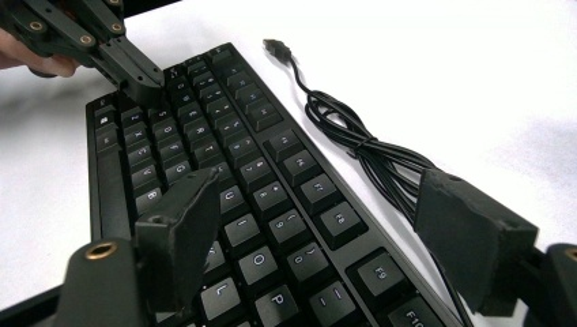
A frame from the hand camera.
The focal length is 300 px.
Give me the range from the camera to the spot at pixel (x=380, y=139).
~18.7 centimetres
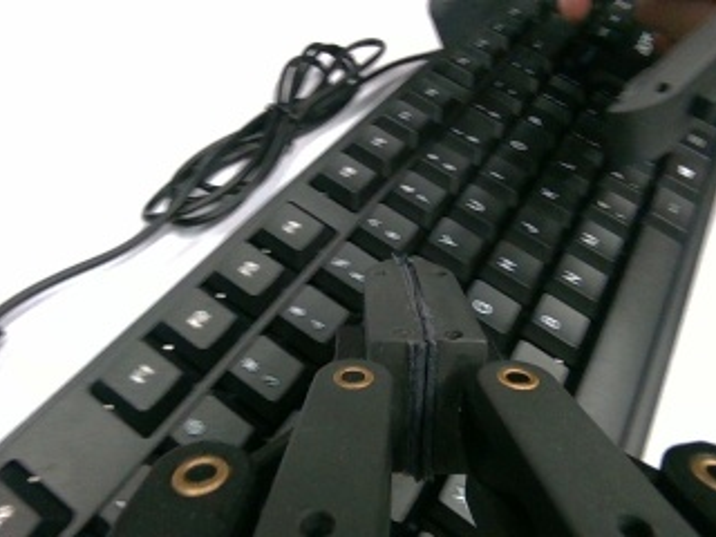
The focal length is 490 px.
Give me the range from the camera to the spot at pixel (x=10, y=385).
~13.0 centimetres
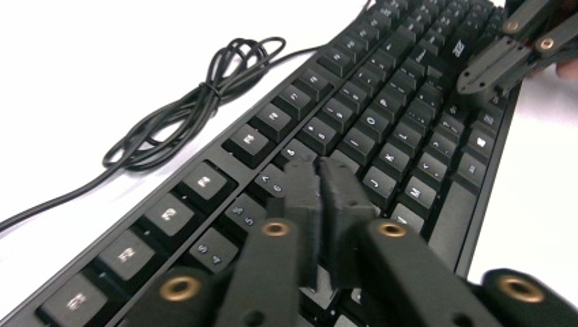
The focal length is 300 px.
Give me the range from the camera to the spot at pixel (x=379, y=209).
~13.4 centimetres
